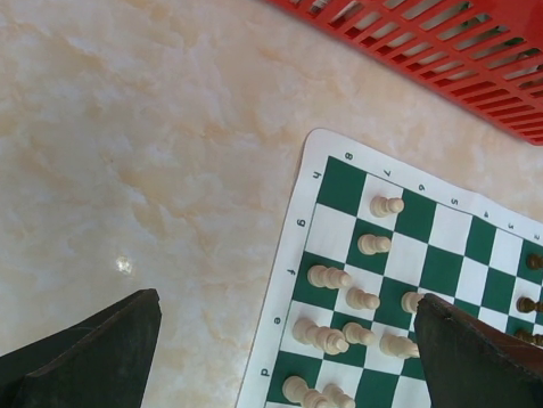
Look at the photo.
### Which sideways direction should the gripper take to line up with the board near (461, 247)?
right

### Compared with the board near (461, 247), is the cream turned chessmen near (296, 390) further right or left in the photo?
left

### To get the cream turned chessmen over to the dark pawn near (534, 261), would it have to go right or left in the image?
right

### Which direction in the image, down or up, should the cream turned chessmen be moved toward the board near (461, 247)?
up

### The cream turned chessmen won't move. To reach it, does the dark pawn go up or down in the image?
down

